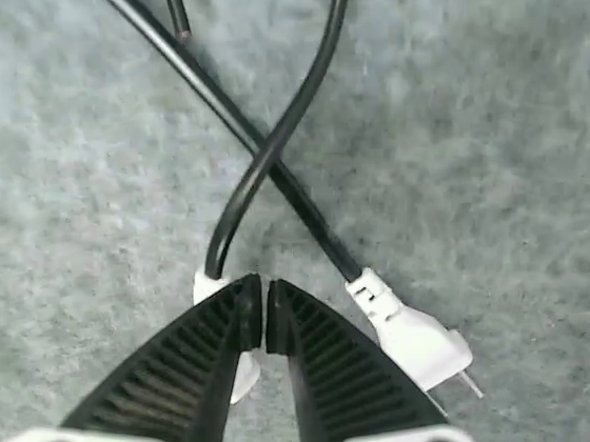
| distance between the two-prong plug at x=410, y=337 and the spot at x=273, y=246 | 48 mm |
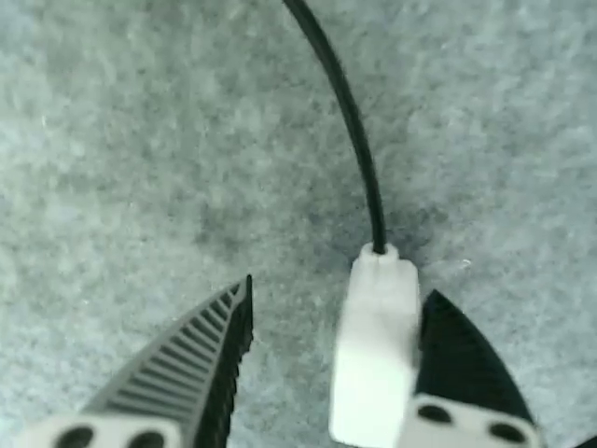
| distance between the spot at x=237, y=254 and the spot at x=289, y=129 | 36 mm |
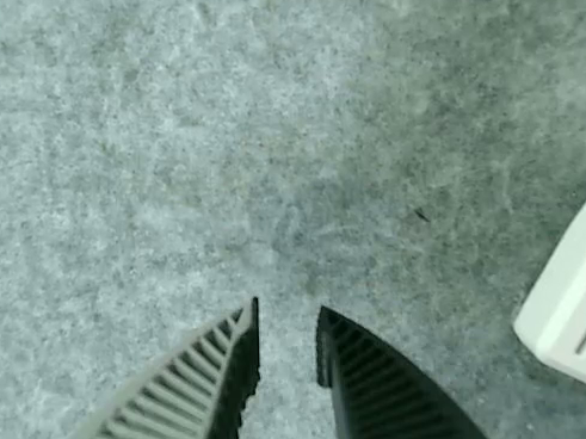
| distance between the spot at x=36, y=6 and the spot at x=555, y=259 | 131 mm |
